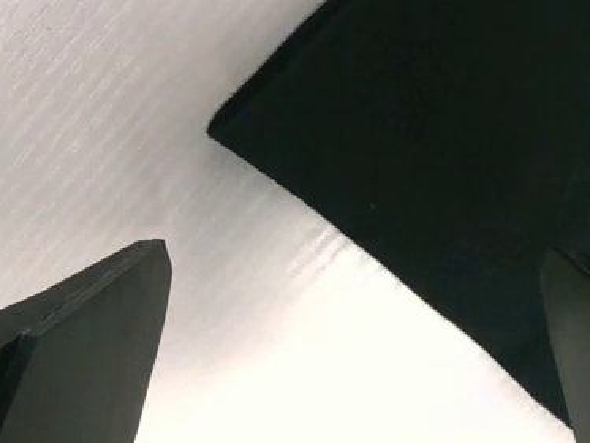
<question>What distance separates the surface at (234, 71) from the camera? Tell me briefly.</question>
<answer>From the lens, the surface at (234, 71) is about 149mm away.</answer>
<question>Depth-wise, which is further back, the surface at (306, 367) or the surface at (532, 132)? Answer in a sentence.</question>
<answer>Depth comparison of the surface at (306, 367) and the surface at (532, 132): the farther is the surface at (306, 367).</answer>
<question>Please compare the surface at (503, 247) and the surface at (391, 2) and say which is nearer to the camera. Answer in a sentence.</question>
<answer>For the surface at (503, 247) versus the surface at (391, 2), closer to the camera is the surface at (391, 2).</answer>
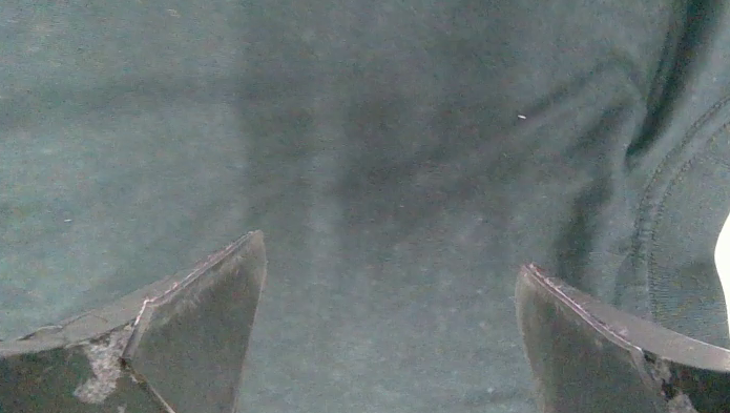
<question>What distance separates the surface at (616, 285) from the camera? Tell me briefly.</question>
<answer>From the lens, the surface at (616, 285) is about 185mm away.</answer>
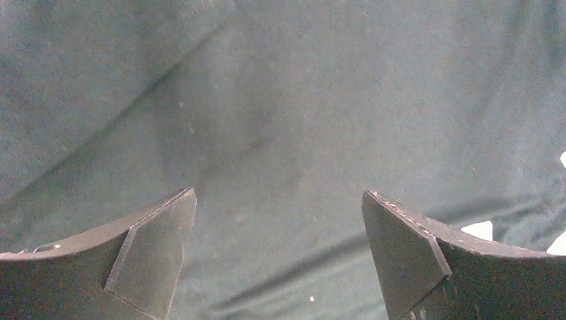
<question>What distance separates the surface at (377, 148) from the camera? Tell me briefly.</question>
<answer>From the lens, the surface at (377, 148) is about 242mm away.</answer>
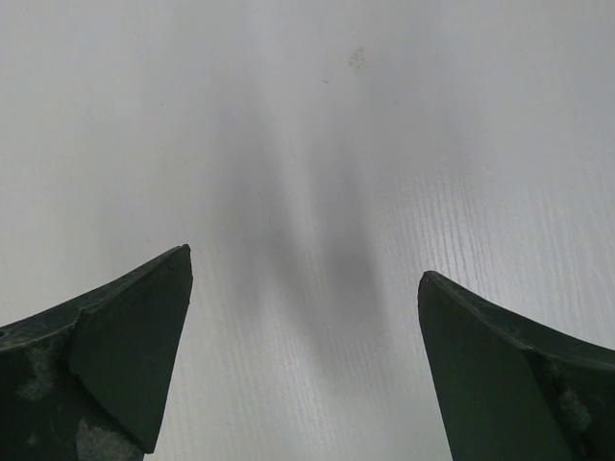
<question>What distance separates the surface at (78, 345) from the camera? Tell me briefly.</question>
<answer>From the lens, the surface at (78, 345) is about 81mm away.</answer>
